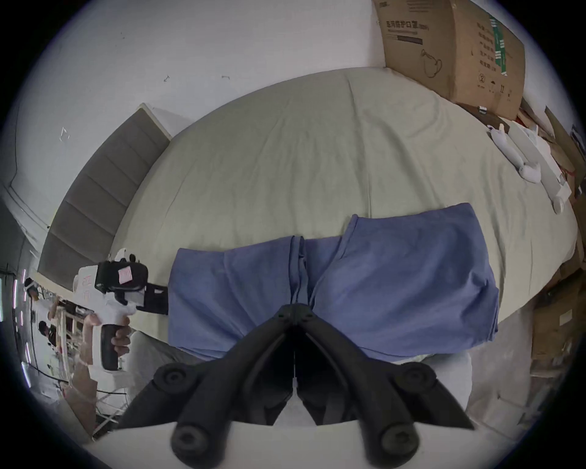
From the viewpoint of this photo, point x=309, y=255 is 21 centimetres away.
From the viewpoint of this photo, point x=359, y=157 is 27 centimetres away.
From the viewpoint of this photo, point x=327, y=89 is 47 centimetres away.
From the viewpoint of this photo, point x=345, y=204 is 23 centimetres away.
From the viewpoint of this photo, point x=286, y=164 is 31 centimetres away.
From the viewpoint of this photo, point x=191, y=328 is 20 centimetres away.
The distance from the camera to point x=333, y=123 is 34 centimetres.
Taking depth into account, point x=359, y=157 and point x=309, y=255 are 20 centimetres apart.
